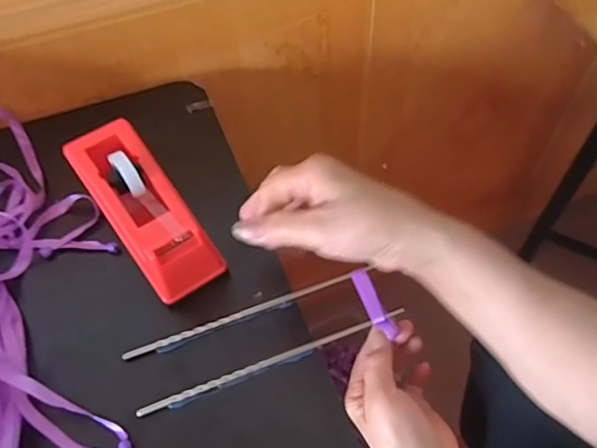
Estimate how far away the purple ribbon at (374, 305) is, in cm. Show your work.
Edge pixels: (354, 271), (393, 341)
Real size: about 6.8 cm
Size in pixels = sqrt((393 - 354)^2 + (341 - 271)^2) = 80 px
Focal length: about 510 px
Depth = focal length * real size / size in pixels = 510 * 6.8 / 80 = 43.4 cm
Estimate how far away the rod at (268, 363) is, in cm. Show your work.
Edge pixels: (134, 416), (402, 313)
Real size: about 23.1 cm
Size in pixels = sqrt((402 - 134)^2 + (416 - 313)^2) = 287 px
Depth = focal length * real size / size in pixels = 510 * 23.1 / 287 = 41.0 cm
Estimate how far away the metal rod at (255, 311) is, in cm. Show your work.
Edge pixels: (123, 360), (360, 272)
Real size: about 21.2 cm
Size in pixels = sqrt((360 - 123)^2 + (360 - 272)^2) = 253 px
Depth = focal length * real size / size in pixels = 510 * 21.2 / 253 = 42.7 cm
